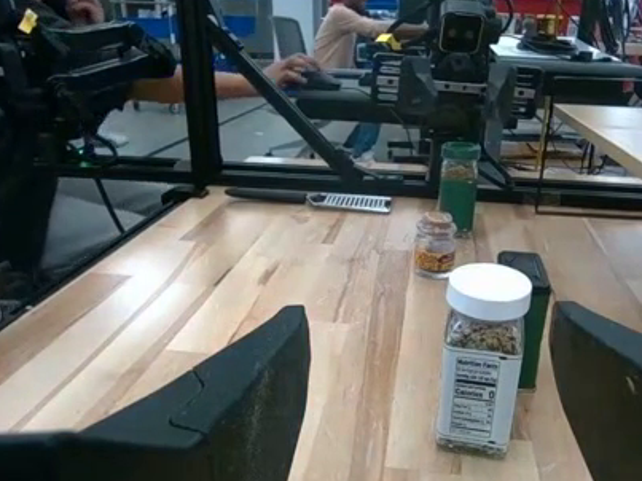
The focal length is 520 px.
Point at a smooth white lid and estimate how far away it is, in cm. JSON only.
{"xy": [488, 285], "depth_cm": 27.5}
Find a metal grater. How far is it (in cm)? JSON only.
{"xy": [375, 204], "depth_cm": 71.6}
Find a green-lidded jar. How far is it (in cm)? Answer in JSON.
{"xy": [459, 171], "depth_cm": 58.0}
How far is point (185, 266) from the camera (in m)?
0.526
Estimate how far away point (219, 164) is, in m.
0.787
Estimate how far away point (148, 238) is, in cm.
59.1
